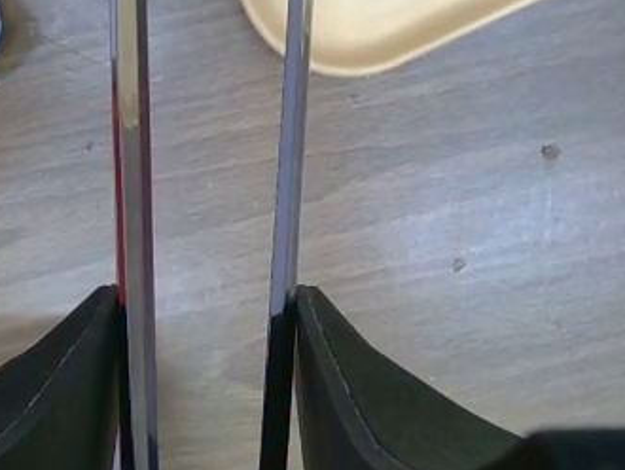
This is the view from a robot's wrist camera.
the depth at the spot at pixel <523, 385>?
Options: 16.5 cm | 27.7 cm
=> 27.7 cm
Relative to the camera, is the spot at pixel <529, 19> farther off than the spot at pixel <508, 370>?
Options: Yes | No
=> No
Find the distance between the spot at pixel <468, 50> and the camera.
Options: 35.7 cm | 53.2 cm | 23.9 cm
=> 23.9 cm
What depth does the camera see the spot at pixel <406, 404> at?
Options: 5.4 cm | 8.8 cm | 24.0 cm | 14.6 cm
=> 8.8 cm
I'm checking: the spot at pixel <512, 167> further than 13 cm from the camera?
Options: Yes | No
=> Yes
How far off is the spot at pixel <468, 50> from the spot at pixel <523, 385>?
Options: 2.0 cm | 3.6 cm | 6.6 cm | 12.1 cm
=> 12.1 cm
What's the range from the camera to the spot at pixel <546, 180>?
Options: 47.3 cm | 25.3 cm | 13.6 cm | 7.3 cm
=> 25.3 cm
